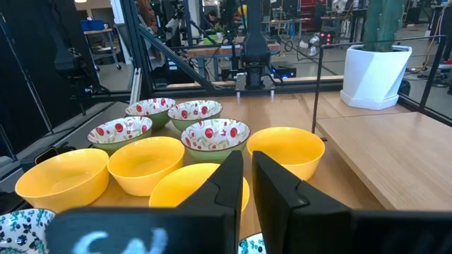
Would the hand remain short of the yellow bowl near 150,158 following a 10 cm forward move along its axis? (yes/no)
Yes.
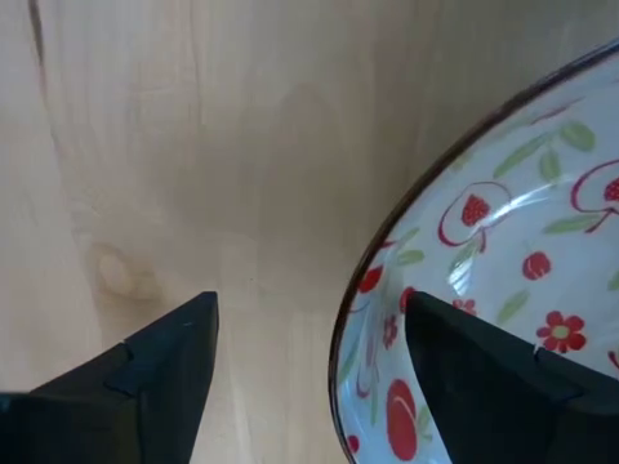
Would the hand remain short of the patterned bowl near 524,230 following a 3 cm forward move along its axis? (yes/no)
No.
